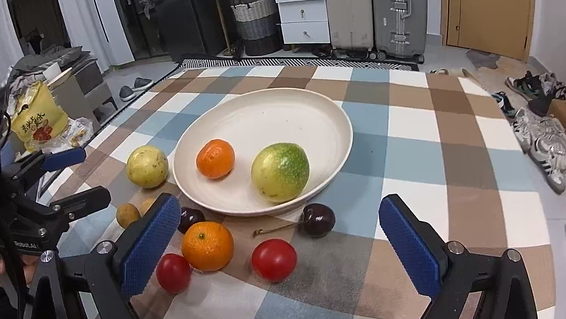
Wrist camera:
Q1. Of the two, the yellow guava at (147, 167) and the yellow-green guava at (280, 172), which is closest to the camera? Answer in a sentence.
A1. The yellow-green guava is closer to the camera.

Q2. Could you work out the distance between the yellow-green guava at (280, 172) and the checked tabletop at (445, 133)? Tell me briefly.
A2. Around 20.8 cm, point to point.

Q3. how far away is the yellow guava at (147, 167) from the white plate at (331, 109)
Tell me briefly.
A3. Around 22.0 cm, point to point.

